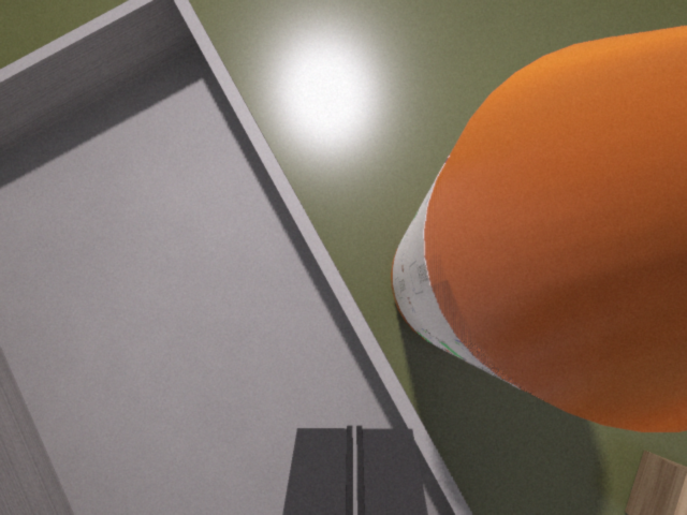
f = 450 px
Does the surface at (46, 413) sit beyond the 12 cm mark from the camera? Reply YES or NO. YES
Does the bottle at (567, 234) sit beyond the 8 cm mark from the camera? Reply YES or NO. NO
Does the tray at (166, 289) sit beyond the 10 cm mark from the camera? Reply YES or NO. YES
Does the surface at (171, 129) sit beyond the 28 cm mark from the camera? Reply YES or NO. NO
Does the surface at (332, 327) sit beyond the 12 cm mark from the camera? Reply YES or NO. YES
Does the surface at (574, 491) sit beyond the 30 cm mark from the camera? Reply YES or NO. NO
